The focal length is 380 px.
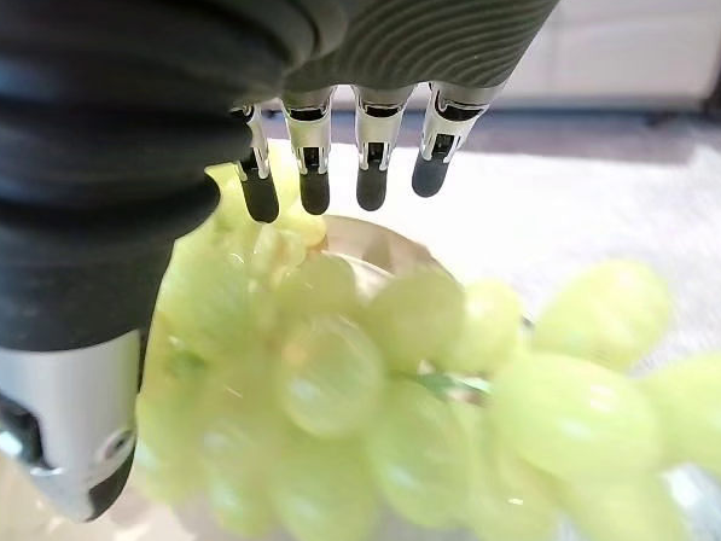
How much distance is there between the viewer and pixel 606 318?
11.7cm

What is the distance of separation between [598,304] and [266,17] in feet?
0.38

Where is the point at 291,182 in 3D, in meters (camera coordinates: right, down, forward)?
(-0.034, -0.043, 0.191)

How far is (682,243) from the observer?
0.599ft

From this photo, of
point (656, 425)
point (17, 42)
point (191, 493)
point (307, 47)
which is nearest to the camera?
point (17, 42)

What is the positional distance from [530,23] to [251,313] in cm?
9.8

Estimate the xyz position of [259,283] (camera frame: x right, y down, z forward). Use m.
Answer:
(-0.033, 0.004, 0.123)

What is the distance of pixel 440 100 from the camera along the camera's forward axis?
12.1cm

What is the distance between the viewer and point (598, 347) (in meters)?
0.12

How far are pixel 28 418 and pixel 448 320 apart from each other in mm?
96

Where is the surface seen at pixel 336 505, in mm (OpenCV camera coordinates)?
(-7, 64, 102)

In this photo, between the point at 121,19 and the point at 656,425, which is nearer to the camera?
the point at 121,19

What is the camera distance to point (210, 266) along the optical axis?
0.418ft

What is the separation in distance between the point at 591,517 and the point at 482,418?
3.4 cm

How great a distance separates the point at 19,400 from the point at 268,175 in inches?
4.10

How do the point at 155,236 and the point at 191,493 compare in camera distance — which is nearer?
the point at 155,236

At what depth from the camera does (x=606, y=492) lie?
3.75 inches

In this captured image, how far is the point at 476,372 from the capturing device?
112 millimetres

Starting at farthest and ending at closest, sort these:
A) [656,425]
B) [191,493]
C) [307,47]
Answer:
[191,493], [656,425], [307,47]

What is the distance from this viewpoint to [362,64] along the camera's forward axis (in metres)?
0.08

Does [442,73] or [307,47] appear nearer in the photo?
[307,47]

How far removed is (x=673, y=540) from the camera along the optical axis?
0.10 metres

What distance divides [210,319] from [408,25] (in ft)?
0.31
